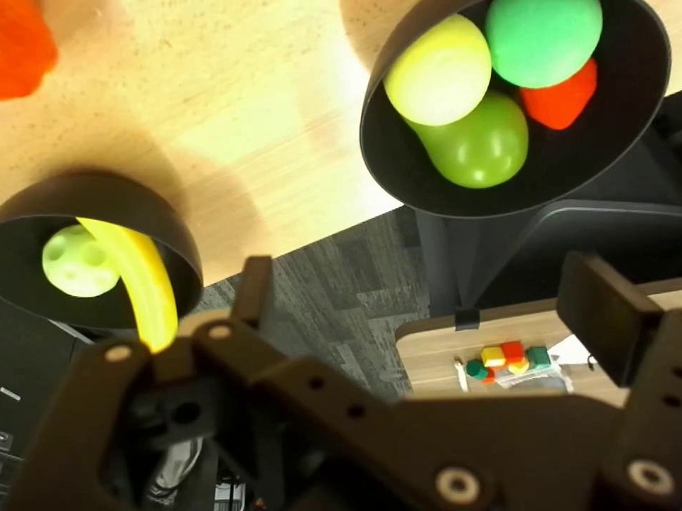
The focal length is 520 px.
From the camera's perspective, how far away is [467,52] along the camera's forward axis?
0.27 m

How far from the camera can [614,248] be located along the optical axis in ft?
4.33

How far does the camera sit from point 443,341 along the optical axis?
107.4cm

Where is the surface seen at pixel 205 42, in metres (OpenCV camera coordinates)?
(-0.083, -0.131, 0.320)

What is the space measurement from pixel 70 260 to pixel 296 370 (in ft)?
1.31

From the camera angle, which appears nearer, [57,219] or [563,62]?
[563,62]

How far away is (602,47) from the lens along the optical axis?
0.32 metres

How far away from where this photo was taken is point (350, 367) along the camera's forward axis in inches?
115.88

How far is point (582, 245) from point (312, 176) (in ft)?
3.56

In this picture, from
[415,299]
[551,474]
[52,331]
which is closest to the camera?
[551,474]

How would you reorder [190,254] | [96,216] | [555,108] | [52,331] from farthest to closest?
1. [52,331]
2. [190,254]
3. [96,216]
4. [555,108]

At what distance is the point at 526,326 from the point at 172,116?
2.841ft

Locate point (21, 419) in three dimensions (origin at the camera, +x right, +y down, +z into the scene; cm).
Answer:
(-106.9, 55.1, 175.8)

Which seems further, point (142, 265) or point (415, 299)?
point (415, 299)

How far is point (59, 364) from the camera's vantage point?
2.00 m

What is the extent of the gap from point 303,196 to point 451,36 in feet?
0.69

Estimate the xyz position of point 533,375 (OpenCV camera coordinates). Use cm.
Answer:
(42.4, 26.4, 114.2)

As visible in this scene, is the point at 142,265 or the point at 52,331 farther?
the point at 52,331

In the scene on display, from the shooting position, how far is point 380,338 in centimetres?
261.6

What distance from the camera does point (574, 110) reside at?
0.32 meters

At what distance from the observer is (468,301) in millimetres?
1556

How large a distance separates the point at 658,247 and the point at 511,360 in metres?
0.57

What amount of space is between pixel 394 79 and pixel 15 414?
6.339 ft
